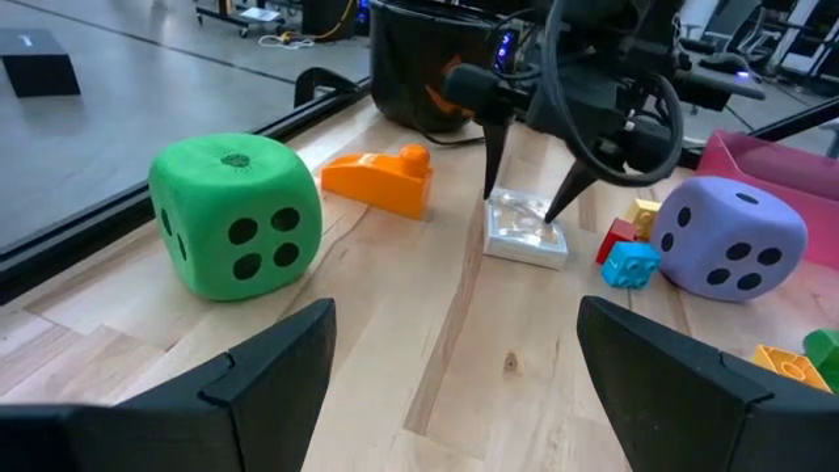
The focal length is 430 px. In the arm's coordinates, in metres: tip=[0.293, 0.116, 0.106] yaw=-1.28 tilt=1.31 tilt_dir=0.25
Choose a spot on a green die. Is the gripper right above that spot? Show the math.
Green die: pixel (231, 184)
Where the gripper would land: below the image
Gap right in the image: about -0.107 m
Gap up in the image: about 0.121 m
Image right, in the arm's axes = (cos(yaw), sin(yaw)) = (cos(-1.28), sin(-1.28)) = (0.287, -0.958)
Image up, in the arm's axes = (-sin(yaw), cos(yaw)) = (0.958, 0.287)
Move = gap right * image right + gap up * image up = -0.107 * (0.287, -0.958) + 0.121 * (0.958, 0.287) = (0.085, 0.137) m
Target = tip + move = (0.293, 0.116) + (0.085, 0.137) = (0.378, 0.253) m
Distance to move = sqrt(0.085^2 + 0.137^2) = 0.161 m
Lined up (within 0.02 m)? 0.161 >= 0.02, so no
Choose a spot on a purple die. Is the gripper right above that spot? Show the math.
Purple die: pixel (729, 234)
Where the gripper would land: below the image
Gap right in the image: about 0.233 m
Gap up in the image: about 0.186 m
Image right, in the arm's axes = (cos(yaw), sin(yaw)) = (cos(-1.28), sin(-1.28)) = (0.287, -0.958)
Image up, in the arm's axes = (-sin(yaw), cos(yaw)) = (0.958, 0.287)
Move = gap right * image right + gap up * image up = 0.233 * (0.287, -0.958) + 0.186 * (0.958, 0.287) = (0.245, -0.170) m
Target = tip + move = (0.293, 0.116) + (0.245, -0.170) = (0.538, -0.054) m
Distance to move = sqrt(0.245^2 + (-0.170)^2) = 0.298 m
Lined up (within 0.02 m)? 0.298 >= 0.02, so no
